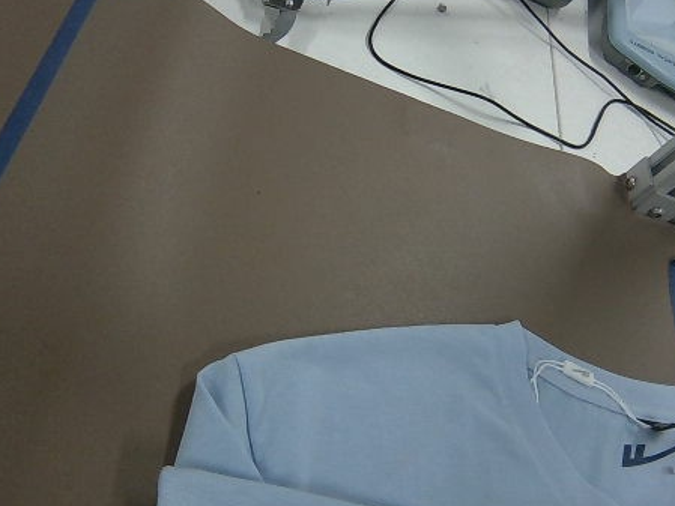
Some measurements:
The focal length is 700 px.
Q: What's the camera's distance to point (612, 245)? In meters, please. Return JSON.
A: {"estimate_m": 0.451}
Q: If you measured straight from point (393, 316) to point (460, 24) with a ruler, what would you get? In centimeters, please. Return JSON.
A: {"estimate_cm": 44.5}
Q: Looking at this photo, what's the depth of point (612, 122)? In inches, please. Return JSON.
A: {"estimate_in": 28.2}
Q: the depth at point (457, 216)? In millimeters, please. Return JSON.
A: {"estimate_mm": 413}
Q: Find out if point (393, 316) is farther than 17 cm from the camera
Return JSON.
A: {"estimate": true}
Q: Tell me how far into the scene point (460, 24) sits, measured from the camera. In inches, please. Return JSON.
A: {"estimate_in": 27.7}
